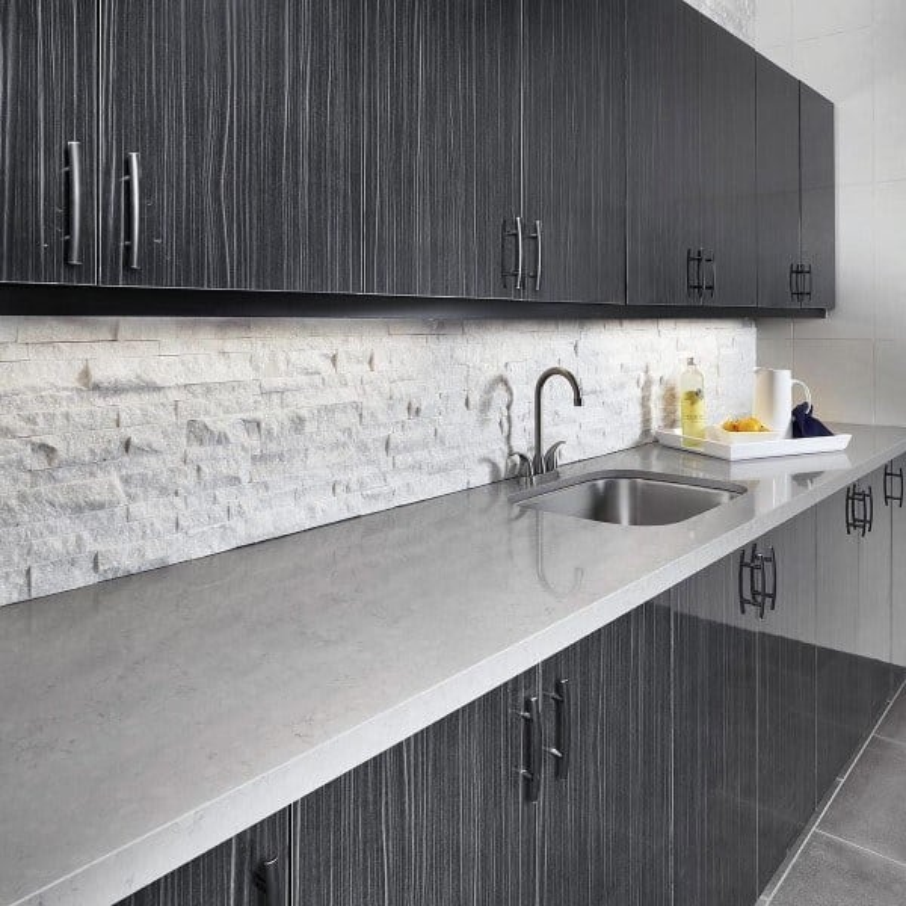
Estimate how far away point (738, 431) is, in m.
2.68
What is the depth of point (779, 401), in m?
2.83
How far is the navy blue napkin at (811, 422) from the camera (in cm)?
276.4
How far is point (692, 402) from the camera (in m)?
2.79
